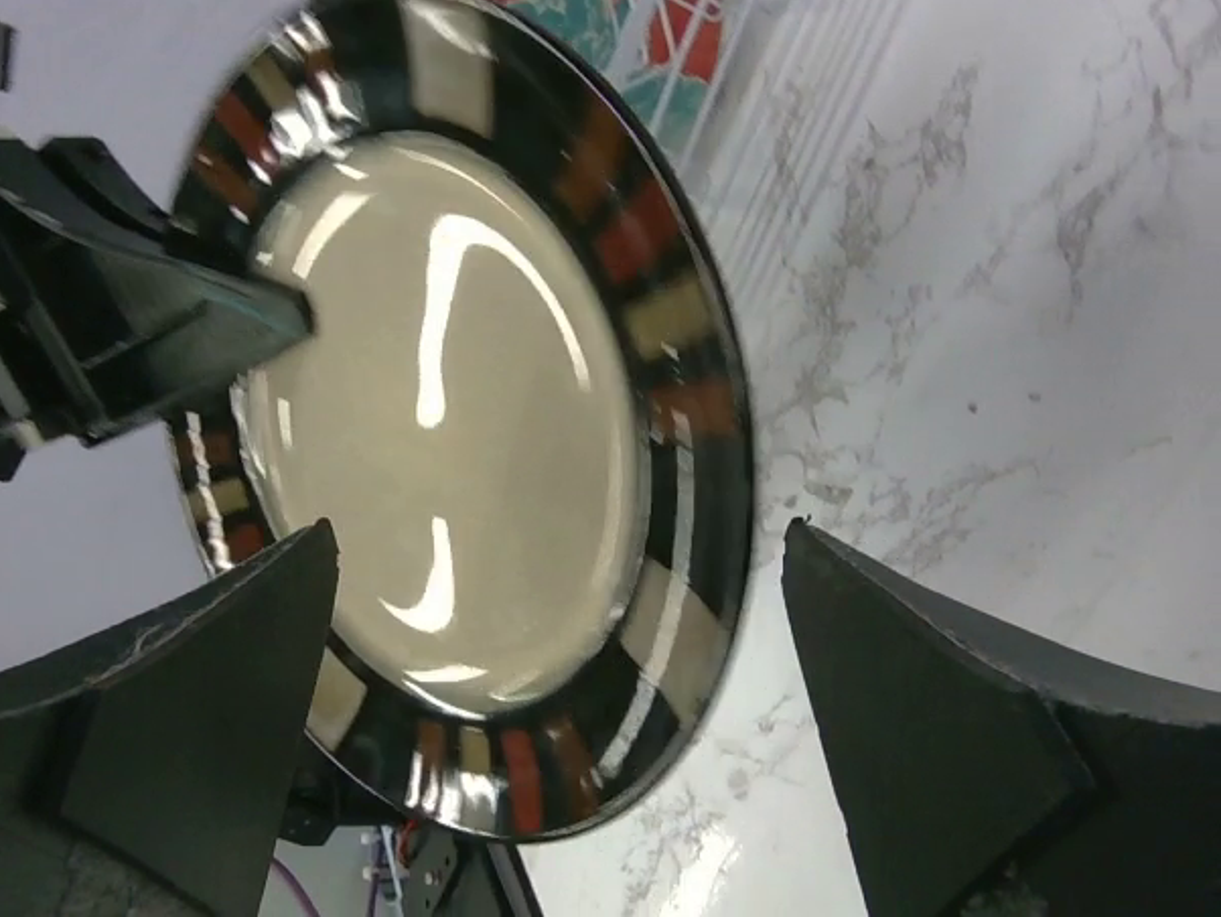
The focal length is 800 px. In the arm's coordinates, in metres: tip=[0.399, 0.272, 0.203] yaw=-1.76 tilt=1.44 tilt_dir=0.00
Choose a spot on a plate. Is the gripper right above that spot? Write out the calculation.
Plate: at (420, 69)
Where the gripper would land: (668, 566)
Gap right in the picture ≈ 0.001 m
Gap up in the picture ≈ 0.104 m
Picture right, in the arm's axes = (cos(yaw), sin(yaw)) = (cos(-1.76), sin(-1.76)) = (-0.188, -0.982)
Picture up, in the arm's axes = (-sin(yaw), cos(yaw)) = (0.982, -0.188)
Move = gap right × picture right + gap up × picture up = 0.001 × (-0.188, -0.982) + 0.104 × (0.982, -0.188) = (0.102, -0.021) m
Target = tip + move = (0.399, 0.272) + (0.102, -0.021) = (0.501, 0.251) m
Length of the move = √(0.102² + (-0.021)²) = 0.104 m
Lined up (within 0.02 m)? 0.104 ≥ 0.02, so no
